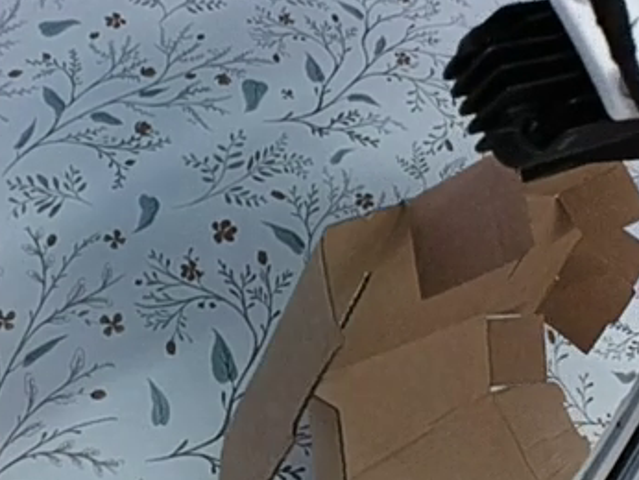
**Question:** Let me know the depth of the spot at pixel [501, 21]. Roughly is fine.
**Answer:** About 13 centimeters.

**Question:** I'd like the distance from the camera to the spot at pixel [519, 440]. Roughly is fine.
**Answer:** Maybe 37 centimeters.

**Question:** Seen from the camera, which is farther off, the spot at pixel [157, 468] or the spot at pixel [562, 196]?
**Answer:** It would be the spot at pixel [562, 196].

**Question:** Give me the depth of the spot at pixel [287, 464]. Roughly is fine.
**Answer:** It's roughly 33 centimeters from the lens.

